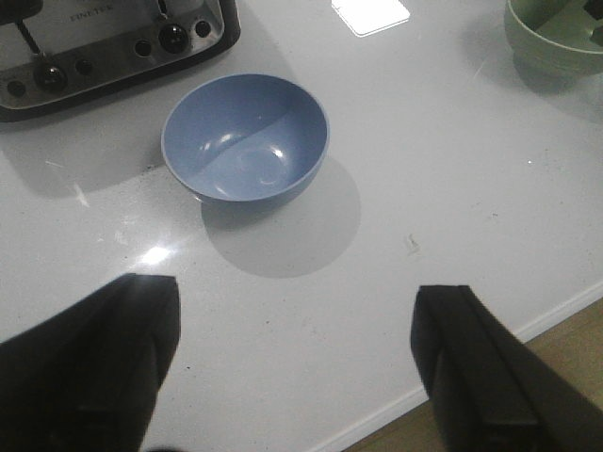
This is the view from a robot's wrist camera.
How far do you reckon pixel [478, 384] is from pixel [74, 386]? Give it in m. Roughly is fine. 0.07
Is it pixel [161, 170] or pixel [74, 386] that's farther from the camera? pixel [161, 170]
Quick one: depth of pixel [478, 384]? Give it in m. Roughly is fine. 0.08
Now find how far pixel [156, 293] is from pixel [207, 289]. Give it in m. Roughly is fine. 0.27
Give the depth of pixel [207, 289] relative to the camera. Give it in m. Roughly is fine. 0.36
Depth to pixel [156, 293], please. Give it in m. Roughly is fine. 0.10
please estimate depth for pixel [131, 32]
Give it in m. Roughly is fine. 0.42
